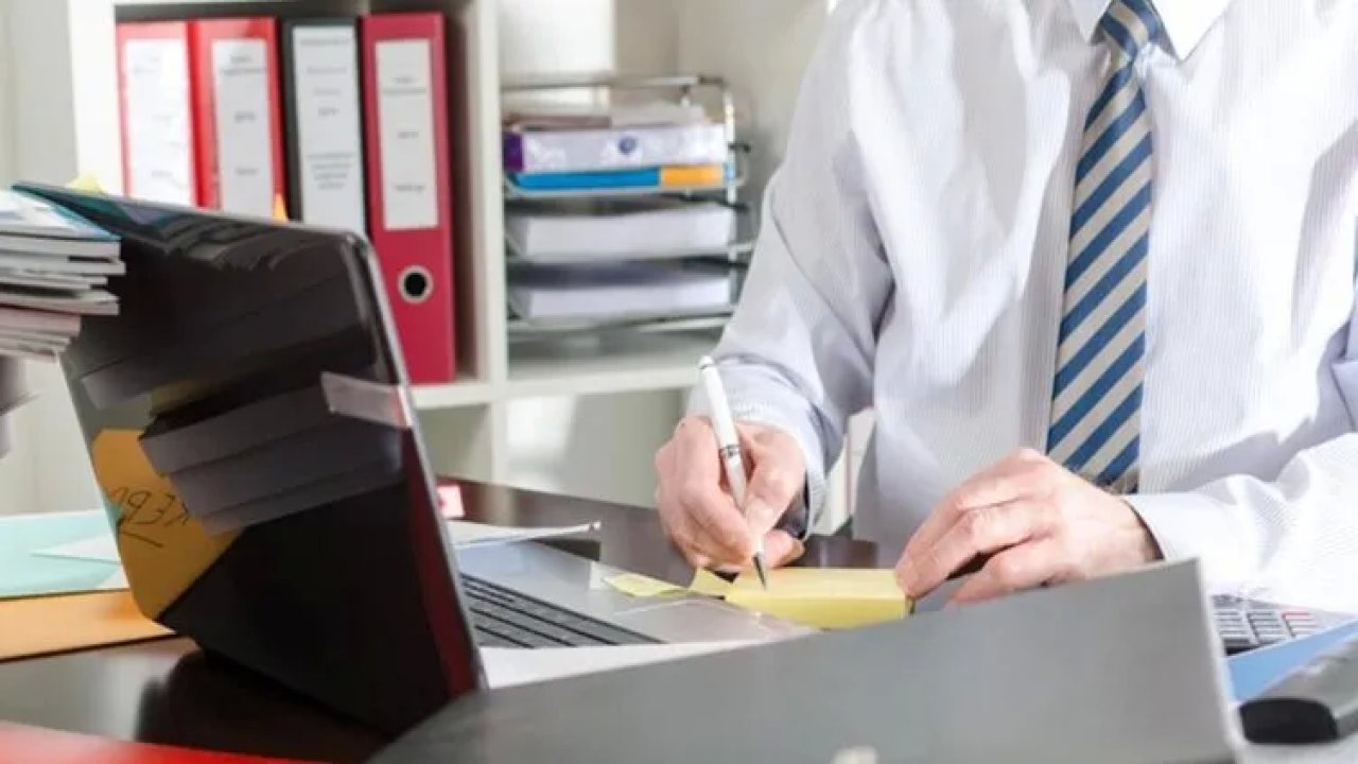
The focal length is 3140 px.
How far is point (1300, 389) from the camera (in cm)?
191.5
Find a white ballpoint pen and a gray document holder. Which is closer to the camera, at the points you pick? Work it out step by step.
White ballpoint pen: pixel (728, 449), depth ≈ 181.1 cm
Gray document holder: pixel (890, 691), depth ≈ 113.0 cm
Comparison: 113.0 < 181.1
Closer: gray document holder
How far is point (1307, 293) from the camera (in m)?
1.913
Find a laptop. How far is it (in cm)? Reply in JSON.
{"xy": [310, 478], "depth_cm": 135.7}
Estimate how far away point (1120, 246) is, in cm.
193.0
